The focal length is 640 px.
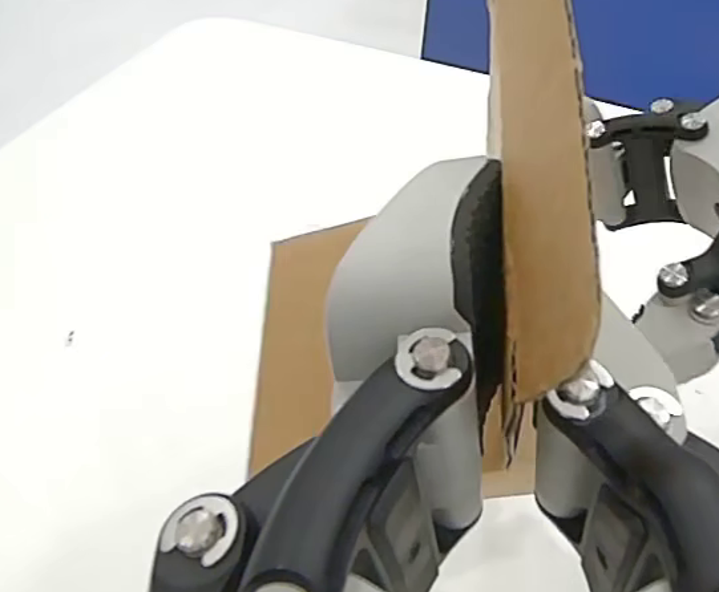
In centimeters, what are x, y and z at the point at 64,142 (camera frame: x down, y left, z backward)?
(-11.5, 21.7, -51.0)

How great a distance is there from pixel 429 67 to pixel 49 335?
43.1 centimetres

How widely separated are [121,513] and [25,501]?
4.2 centimetres

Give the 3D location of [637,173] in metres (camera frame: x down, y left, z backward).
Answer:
(-0.043, -0.098, -0.211)

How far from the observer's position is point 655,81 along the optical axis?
3.191 feet

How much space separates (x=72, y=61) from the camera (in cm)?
186.5

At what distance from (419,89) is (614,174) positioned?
425 mm

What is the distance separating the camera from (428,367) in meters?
0.094

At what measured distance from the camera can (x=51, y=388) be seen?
36.1 centimetres

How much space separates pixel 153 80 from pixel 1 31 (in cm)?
170.7

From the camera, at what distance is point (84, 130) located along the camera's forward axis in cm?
52.2

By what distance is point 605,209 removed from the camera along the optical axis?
8.80 inches

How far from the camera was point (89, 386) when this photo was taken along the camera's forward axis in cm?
36.2

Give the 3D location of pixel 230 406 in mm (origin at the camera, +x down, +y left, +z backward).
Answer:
(56, 64, -355)

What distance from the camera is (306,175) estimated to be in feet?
1.637

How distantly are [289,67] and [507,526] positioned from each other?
1.544 feet

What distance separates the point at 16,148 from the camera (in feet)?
1.646
